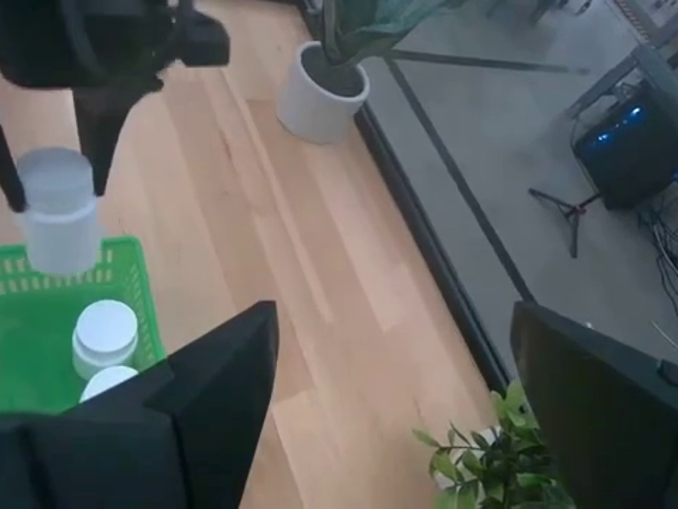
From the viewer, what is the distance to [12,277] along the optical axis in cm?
33.2

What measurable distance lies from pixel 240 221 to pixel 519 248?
6.473ft

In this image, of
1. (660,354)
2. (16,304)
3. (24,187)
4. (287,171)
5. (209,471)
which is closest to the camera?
(209,471)

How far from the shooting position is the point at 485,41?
304.7cm

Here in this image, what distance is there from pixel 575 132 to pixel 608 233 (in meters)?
0.815

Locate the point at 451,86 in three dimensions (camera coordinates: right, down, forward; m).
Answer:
(0.641, -0.954, 2.595)

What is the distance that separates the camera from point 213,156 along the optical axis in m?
0.491

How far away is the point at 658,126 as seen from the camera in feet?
8.383

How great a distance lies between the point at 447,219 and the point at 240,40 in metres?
1.579

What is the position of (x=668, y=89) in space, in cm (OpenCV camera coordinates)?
(189.8, -94.6, 257.8)

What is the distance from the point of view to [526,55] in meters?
3.233

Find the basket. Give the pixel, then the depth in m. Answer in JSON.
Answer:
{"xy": [7, 332], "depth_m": 0.332}

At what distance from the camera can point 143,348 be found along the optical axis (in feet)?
1.097

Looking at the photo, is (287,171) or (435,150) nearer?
(287,171)

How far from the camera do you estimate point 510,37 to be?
3261 millimetres

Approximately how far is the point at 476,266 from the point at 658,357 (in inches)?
47.44

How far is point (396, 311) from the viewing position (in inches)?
19.78

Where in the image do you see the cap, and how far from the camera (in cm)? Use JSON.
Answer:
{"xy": [57, 181], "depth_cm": 24.0}

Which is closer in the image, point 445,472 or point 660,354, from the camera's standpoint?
point 445,472
